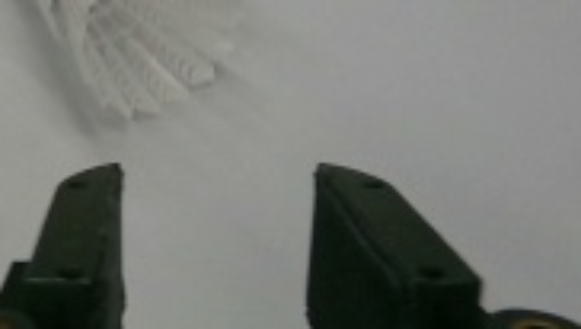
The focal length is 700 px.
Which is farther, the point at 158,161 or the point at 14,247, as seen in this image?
the point at 158,161

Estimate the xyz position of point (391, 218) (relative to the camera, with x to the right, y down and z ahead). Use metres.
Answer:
(0.012, 0.007, 0.090)

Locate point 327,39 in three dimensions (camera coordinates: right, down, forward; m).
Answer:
(0.012, -0.046, 0.264)

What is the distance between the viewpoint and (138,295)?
0.188 m

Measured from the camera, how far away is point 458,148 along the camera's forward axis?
243 millimetres

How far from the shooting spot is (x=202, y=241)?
0.664 ft

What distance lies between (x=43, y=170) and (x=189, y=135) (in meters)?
0.049

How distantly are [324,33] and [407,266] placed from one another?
19.7 cm

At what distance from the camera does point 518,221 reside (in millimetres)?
229

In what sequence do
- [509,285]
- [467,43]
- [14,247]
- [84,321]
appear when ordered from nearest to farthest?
[84,321], [14,247], [509,285], [467,43]

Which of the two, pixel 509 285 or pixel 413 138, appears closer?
pixel 509 285

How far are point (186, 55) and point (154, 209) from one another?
63 mm

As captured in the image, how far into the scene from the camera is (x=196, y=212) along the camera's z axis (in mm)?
208

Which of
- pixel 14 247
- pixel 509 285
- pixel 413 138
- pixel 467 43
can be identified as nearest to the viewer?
pixel 14 247

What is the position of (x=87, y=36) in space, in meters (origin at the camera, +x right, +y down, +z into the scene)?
(-0.065, -0.041, 0.217)

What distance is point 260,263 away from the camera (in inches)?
7.93

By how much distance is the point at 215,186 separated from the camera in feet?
0.705

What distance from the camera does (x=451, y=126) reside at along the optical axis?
0.249 meters

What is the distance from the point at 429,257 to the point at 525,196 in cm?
16.5

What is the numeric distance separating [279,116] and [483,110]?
7.2 centimetres

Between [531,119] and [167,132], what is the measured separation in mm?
126

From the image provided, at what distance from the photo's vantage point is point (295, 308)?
195mm
